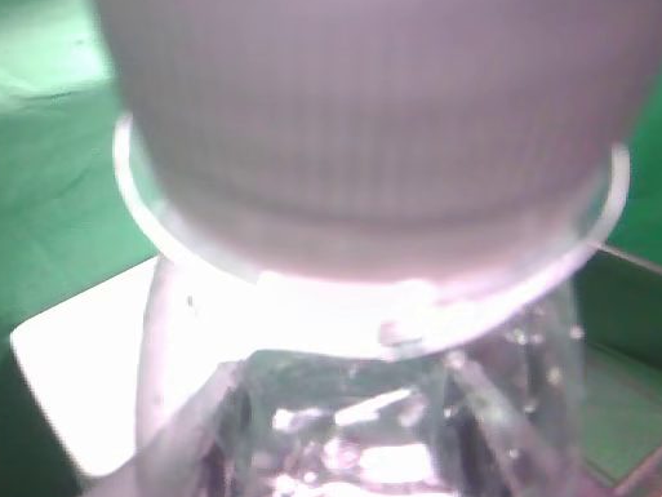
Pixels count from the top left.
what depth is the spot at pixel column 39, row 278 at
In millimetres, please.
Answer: 499 millimetres
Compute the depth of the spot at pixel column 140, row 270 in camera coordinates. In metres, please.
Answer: 0.537 metres
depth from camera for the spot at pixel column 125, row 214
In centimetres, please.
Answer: 53.2 centimetres
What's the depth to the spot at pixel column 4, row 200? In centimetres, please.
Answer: 47.2 centimetres
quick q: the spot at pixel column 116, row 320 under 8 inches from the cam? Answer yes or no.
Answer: No
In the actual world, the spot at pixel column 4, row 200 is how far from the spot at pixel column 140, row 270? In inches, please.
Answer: 4.5 inches
